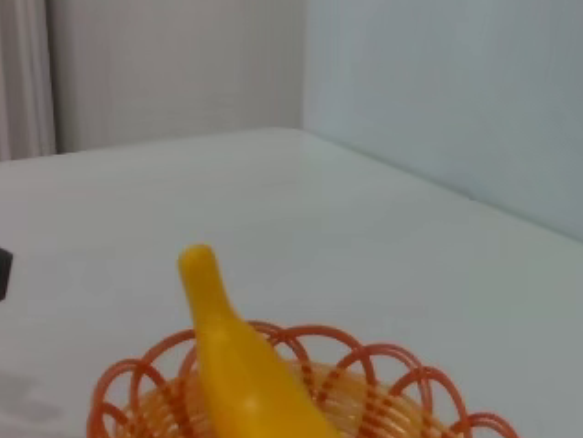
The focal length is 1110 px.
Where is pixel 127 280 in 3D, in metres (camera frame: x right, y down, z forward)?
(-0.084, 0.032, 0.585)

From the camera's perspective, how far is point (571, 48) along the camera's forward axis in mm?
621

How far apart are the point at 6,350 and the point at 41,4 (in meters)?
1.153

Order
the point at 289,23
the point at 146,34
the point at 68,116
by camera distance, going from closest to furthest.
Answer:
the point at 289,23 → the point at 146,34 → the point at 68,116

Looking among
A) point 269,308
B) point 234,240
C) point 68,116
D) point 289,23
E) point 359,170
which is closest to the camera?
point 269,308

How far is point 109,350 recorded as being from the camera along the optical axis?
50.4cm

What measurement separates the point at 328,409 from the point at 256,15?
659 mm

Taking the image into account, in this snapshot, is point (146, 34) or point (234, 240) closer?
point (234, 240)

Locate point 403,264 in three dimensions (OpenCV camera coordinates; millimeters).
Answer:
(61, 25, 608)

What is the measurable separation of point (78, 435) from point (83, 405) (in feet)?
0.079

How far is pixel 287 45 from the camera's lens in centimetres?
96.9

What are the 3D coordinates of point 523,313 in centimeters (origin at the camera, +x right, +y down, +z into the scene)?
(11.3, 4.6, 54.0)

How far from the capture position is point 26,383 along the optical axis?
0.475 m

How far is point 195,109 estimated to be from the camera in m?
1.178

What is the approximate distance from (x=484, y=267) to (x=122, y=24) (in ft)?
2.716

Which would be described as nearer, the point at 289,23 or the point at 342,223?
the point at 342,223

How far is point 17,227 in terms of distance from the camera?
66.8 centimetres

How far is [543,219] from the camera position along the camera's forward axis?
66.7 cm

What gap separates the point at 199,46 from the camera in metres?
1.143

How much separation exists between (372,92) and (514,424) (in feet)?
1.345

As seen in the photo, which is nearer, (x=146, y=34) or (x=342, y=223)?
(x=342, y=223)

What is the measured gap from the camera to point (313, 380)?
0.418m

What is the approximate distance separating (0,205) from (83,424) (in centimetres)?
30.2
